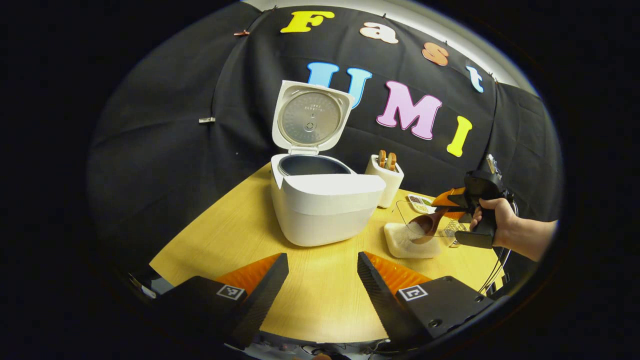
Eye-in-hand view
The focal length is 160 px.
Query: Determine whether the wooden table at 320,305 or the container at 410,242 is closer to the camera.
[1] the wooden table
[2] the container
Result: 1
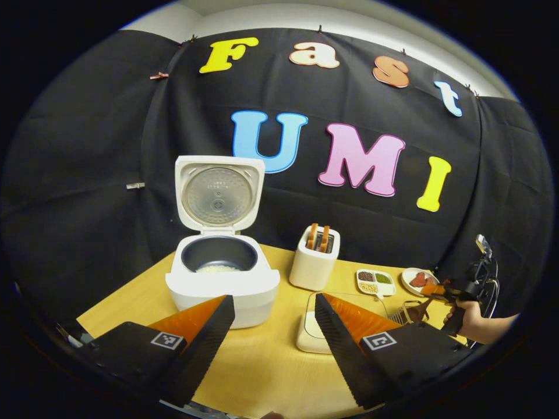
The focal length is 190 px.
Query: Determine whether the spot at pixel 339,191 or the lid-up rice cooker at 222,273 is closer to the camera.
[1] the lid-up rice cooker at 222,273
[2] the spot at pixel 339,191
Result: 1
